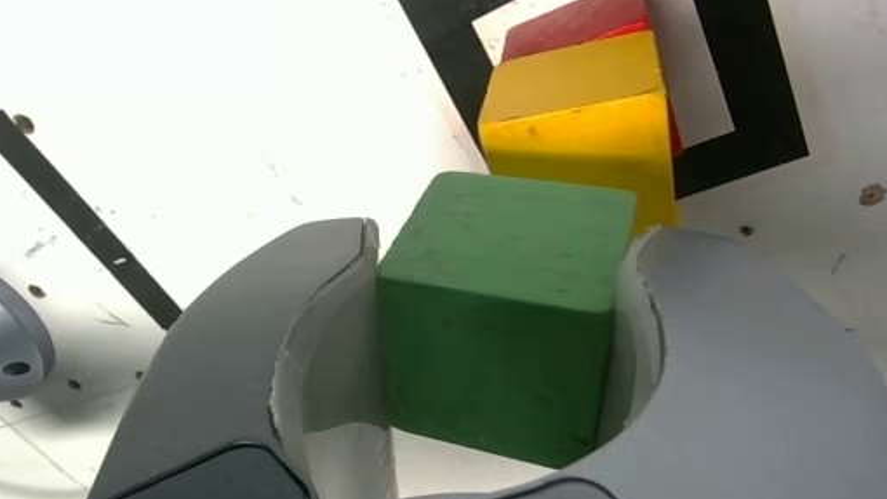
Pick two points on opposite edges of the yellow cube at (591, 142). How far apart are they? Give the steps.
Actual size ≈ 4.0 cm
Opposite edges: (488, 164), (669, 126)
Apparent size = √((669 - 488)² + (164 - 126)²) = 185 px
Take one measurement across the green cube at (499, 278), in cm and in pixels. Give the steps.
Actual size ≈ 5.0 cm
Opposite edges: (471, 448), (516, 180)
Apparent size = √((516 - 471)² + (448 - 180)²) = 272 px
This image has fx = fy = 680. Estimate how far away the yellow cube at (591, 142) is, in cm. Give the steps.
Depth = focal length · actual size / apparent size = 680 · 4.0 / 185 = 14.7 cm
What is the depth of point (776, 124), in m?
0.216
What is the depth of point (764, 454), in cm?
6.2
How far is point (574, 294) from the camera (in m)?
0.102
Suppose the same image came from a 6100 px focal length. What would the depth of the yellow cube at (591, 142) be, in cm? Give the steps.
Depth = focal length · actual size / apparent size = 6100 · 4.0 / 185 = 131.9 cm
